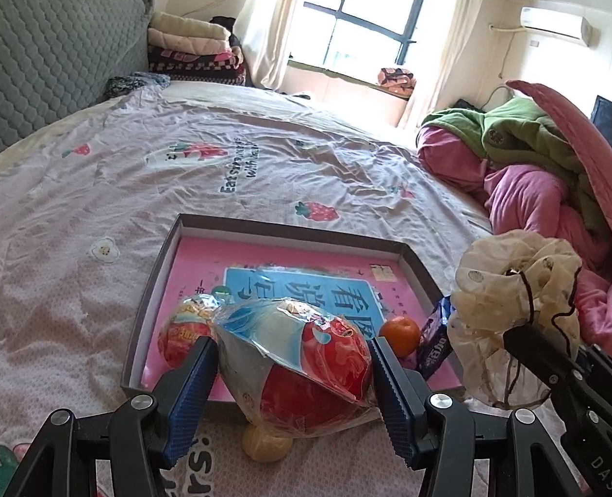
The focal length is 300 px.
### Given 10 centimetres, is the snack bag seen at (299, 368) nearer the camera than that? Return a boolean.
True

### Tell me how far into the scene pixel (315, 55) sits, measured from the camera. Report lengths in cm. Roughly is fine.
Approx. 288 centimetres.

### For the log: distance between the pale round fruit seen at (265, 443) and the tray seen at (153, 290)? Report lengths in cm. Roughly is fine.
Approx. 16 centimetres.

### Is the gap between the camera and the pale round fruit seen at (265, 443) smaller than 6 centimetres? Return a boolean.
False

### Is the tray seen at (153, 290) nearer to the camera than the bedspread seen at (56, 203), or the other way round?
The tray.

### Distance from camera: which is greater, pixel (404, 466) or pixel (143, 469)?
Pixel (404, 466).

